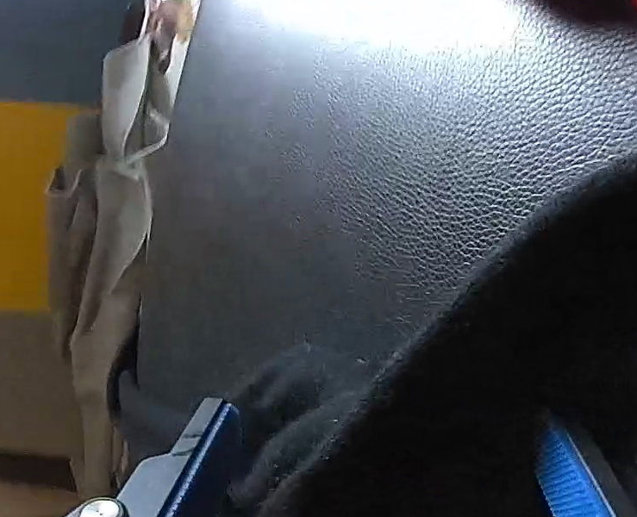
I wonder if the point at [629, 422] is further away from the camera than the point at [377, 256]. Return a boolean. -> False
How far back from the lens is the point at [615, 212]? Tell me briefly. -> Estimated at 3.3in.
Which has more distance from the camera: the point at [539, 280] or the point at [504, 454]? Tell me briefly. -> The point at [504, 454] is further.
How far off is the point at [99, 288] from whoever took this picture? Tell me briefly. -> The camera is 30.7in from the point at [99, 288].
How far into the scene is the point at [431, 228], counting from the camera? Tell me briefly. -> The depth is 6.2in.
